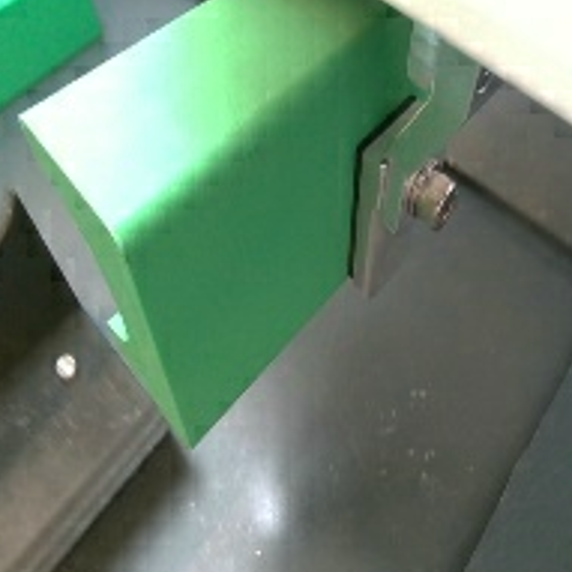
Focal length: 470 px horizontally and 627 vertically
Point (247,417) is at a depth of 9.4 inches.
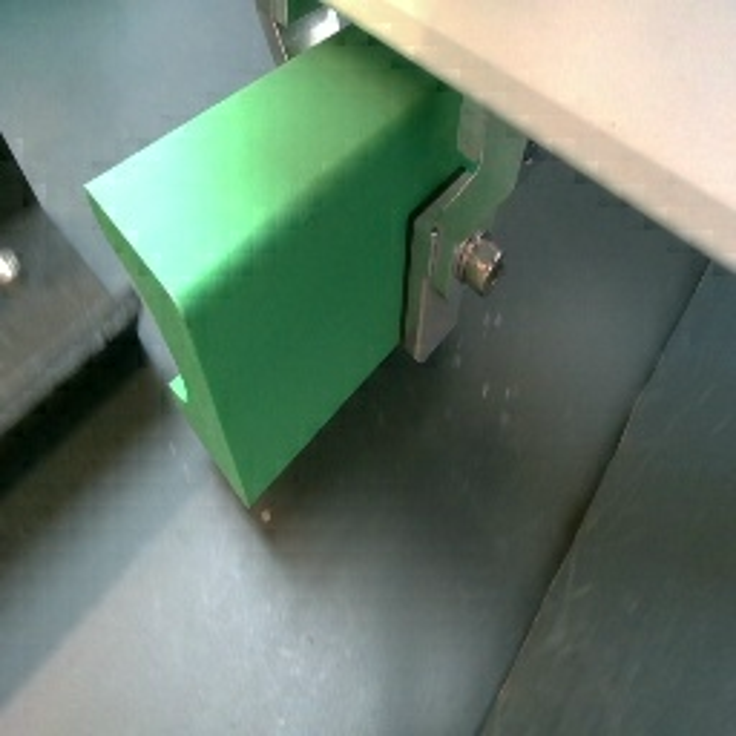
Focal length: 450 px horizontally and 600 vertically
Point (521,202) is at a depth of 7.8 inches.
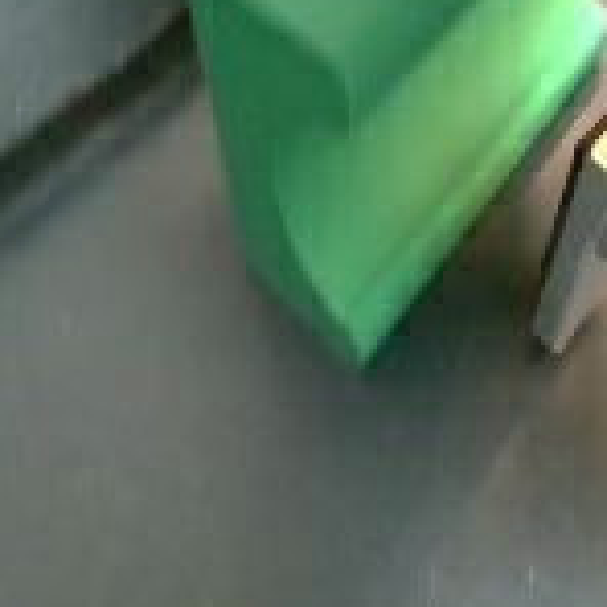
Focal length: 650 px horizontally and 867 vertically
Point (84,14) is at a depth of 6.4 inches.
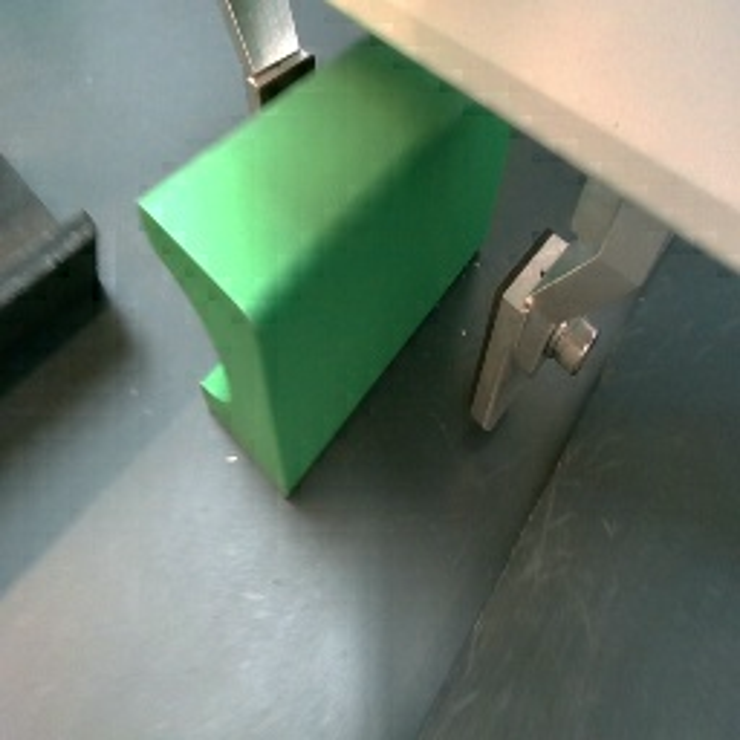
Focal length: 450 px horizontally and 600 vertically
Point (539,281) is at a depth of 4.1 inches.
